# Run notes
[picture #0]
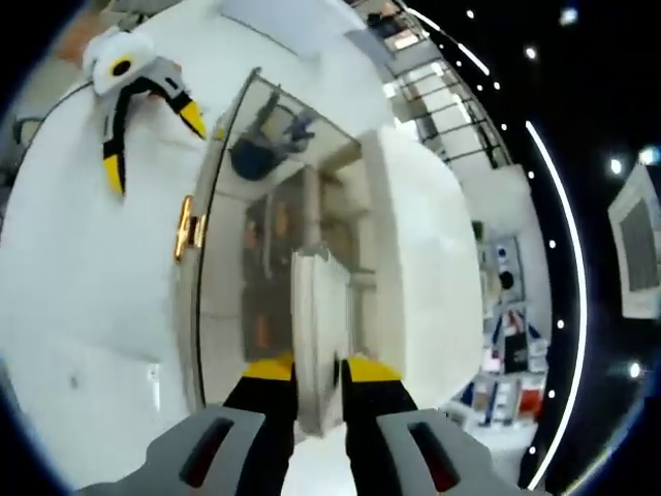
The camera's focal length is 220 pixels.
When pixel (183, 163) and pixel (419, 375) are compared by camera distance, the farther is pixel (183, 163).
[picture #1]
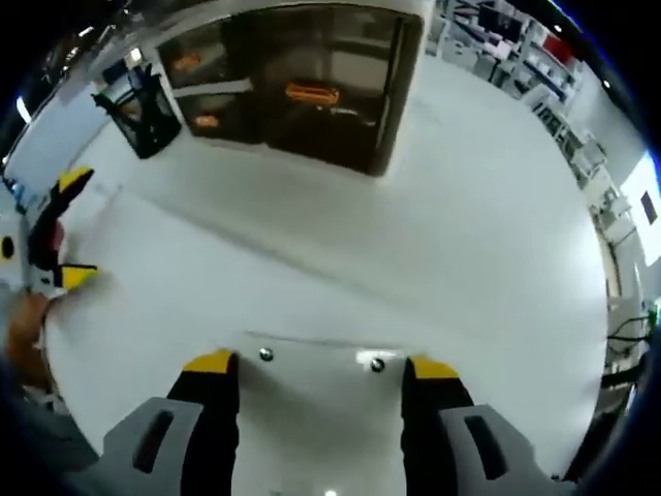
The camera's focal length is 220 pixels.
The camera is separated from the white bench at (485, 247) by 153 millimetres.
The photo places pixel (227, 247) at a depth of 151 millimetres.
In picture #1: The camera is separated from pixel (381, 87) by 98 millimetres.
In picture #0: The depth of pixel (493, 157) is 3573 millimetres.
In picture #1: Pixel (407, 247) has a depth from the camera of 152 millimetres.
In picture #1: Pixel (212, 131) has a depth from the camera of 183 millimetres.
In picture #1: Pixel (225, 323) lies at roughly 129 millimetres from the camera.
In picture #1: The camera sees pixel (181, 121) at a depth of 236 millimetres.
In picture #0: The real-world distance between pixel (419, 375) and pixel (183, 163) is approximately 356 millimetres.
